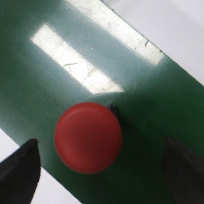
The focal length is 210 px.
Operator: Distance of the spot at 200,155 relative to the cap near 88,137? Reply in plain English.
Robot: Best guess: 12.2 centimetres.
Operator: depth from camera for the spot at 146,157
Reply in plain English.
Robot: It's about 18.6 centimetres away.
Operator: Determine whether the spot at 52,147 is located at a distance greater than 30 centimetres from the camera.
Robot: no
Operator: How far from the camera would you say the cap near 88,137 is? Reply in plain English.
Robot: Somewhere near 10.8 centimetres.
